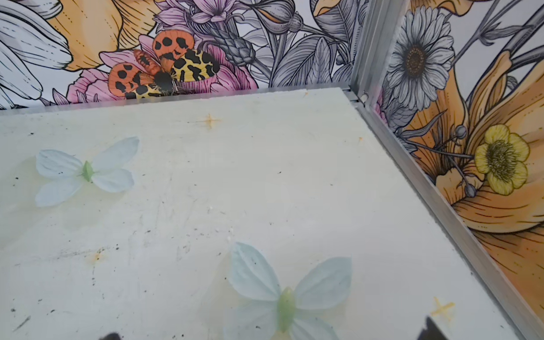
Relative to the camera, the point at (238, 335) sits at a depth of 21.1 cm.
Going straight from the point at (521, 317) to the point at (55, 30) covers 53.3 cm.
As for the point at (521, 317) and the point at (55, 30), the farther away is the point at (55, 30).
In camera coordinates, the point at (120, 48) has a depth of 38.2 cm.
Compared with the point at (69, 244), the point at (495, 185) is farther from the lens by 5.1 cm.
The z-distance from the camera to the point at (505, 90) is 28.1 cm.
